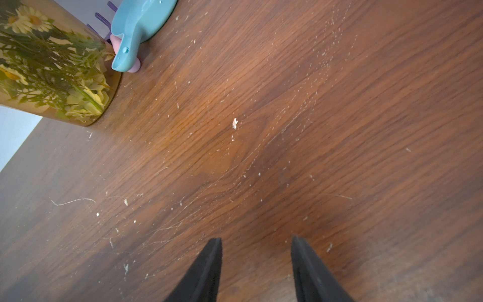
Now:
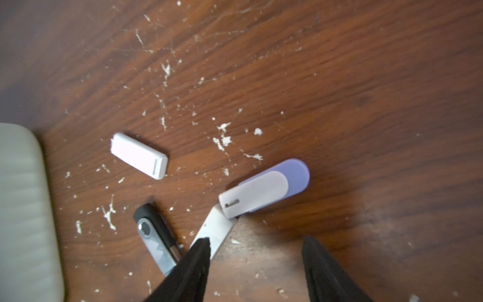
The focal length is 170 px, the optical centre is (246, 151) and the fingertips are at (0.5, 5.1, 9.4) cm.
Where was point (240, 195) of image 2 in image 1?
out of view
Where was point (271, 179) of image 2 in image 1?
out of view
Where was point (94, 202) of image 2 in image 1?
out of view
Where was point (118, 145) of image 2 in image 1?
out of view
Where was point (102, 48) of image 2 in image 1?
[88, 251]
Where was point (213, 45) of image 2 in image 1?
[153, 249]
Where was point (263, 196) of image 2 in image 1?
out of view
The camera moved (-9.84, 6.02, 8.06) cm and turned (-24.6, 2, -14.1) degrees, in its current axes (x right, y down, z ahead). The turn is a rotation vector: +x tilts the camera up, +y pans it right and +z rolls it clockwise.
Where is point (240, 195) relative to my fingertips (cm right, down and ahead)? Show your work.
Match in image 1: out of view, so can't triangulate
Depth ≈ 11.1 cm
Right of the camera ≈ -0.4 cm
Down from the camera ≈ 2.7 cm
From the fingertips = (right, down, depth) - fingertips = (-0.4, 2.7, 11.1) - (0.5, 5.1, 9.4) = (-0.9, -2.4, 1.7) cm
If I closed now, would that point be between the fingertips? no
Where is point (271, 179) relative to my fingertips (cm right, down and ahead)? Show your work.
Match in image 1: out of view, so can't triangulate
Depth ≈ 10.3 cm
Right of the camera = (x - centre x) * depth / focal length = (271 - 246) * 10.3 / 170 = 1.5 cm
Down from the camera = (y - centre y) * depth / focal length = (179 - 151) * 10.3 / 170 = 1.7 cm
From the fingertips = (right, down, depth) - fingertips = (1.5, 1.7, 10.3) - (0.5, 5.1, 9.4) = (1.0, -3.4, 0.9) cm
If I closed now, would that point be between the fingertips? no
